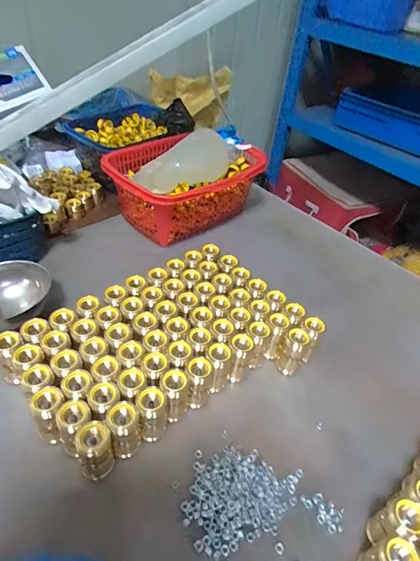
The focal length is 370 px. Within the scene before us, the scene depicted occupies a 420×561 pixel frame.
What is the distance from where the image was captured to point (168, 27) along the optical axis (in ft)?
1.804

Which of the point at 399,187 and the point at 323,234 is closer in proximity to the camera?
the point at 323,234

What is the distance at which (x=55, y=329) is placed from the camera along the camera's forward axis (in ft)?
1.421

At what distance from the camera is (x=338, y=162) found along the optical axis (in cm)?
157.0

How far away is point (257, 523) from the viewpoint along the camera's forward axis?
0.351 m

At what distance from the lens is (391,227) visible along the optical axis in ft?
5.249

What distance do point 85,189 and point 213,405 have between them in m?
0.507

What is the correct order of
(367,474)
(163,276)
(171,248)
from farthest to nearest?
(171,248) > (163,276) > (367,474)

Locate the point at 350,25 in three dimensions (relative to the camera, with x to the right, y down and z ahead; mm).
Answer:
(470, -851, 1238)

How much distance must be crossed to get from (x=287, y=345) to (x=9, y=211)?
0.437m

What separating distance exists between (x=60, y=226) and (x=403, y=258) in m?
1.319

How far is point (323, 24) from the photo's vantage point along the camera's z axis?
4.047ft

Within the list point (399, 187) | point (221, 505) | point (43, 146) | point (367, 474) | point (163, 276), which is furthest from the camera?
point (399, 187)

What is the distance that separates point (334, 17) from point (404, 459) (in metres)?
1.348

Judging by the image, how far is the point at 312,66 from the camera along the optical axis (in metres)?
1.342

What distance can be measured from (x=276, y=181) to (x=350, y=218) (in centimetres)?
36.3

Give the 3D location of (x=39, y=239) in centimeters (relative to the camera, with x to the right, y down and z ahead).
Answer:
(-26.9, -6.5, 58.6)

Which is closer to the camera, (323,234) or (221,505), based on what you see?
(221,505)

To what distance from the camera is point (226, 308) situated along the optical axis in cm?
48.8

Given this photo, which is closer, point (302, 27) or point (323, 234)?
point (323, 234)

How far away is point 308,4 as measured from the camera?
46.26 inches

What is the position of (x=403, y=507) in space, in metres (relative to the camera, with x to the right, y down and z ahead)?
(0.170, 0.199, 0.326)

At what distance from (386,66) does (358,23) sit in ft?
0.646
